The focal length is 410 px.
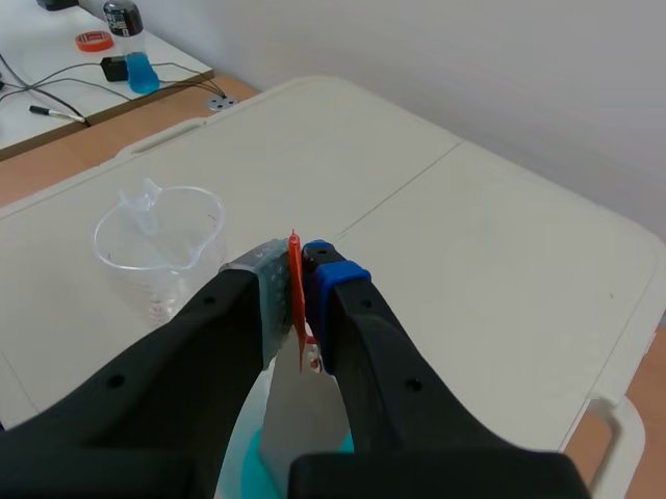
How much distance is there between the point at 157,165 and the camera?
47.2cm

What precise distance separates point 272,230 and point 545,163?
44.8cm

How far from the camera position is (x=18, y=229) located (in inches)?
15.75

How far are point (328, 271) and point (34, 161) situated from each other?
0.933 meters

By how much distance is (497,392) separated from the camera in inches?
12.59

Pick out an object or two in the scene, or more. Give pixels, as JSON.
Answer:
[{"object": "orange handle", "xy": [297, 273]}]

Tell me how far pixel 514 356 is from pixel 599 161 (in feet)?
1.243

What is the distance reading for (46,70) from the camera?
1.012m

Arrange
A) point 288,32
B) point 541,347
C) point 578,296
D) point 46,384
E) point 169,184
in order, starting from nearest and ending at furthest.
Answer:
1. point 46,384
2. point 541,347
3. point 578,296
4. point 169,184
5. point 288,32

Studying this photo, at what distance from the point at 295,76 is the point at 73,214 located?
2.018 feet

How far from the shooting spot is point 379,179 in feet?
1.579

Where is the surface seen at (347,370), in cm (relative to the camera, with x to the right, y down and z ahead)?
(0.2, 2.7, 8.9)

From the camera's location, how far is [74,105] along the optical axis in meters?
0.916

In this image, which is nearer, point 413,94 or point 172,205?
point 172,205

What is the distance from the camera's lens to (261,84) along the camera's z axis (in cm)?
99.0

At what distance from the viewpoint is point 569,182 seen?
0.610 meters

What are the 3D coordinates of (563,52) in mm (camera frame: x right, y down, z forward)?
(292, -254, 523)

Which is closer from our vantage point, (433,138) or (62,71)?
(433,138)
